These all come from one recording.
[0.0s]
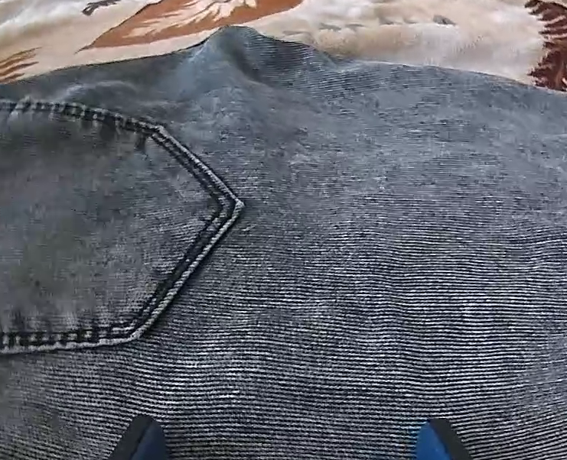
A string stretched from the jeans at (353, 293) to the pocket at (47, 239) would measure 10.3 centimeters.
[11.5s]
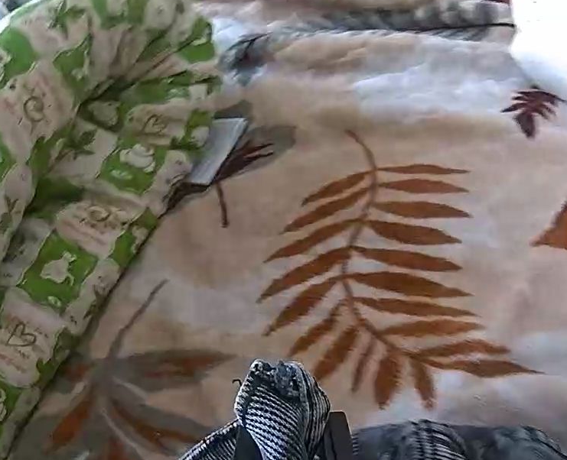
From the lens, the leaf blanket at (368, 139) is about 29.3 centimeters away.
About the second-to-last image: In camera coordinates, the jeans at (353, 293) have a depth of 13.9 centimeters.
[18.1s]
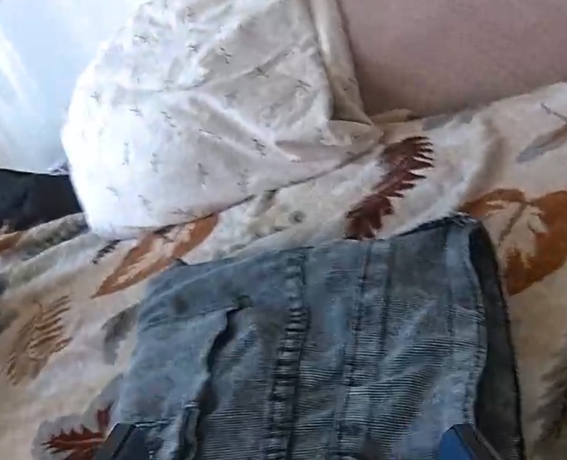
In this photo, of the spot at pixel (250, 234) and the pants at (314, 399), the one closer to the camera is the pants at (314, 399).
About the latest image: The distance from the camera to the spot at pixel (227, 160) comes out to 50.6 centimeters.
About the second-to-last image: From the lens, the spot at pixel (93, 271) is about 27.2 centimeters away.
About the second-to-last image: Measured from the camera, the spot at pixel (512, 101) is 27.2 centimeters away.
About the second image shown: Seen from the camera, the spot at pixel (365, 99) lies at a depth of 31.3 centimeters.
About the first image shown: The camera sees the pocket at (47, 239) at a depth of 14.6 centimeters.
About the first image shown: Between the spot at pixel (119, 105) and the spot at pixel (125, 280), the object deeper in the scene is the spot at pixel (119, 105).
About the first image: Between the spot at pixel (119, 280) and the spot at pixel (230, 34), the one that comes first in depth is the spot at pixel (119, 280).
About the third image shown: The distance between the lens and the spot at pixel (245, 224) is 47.3 centimeters.
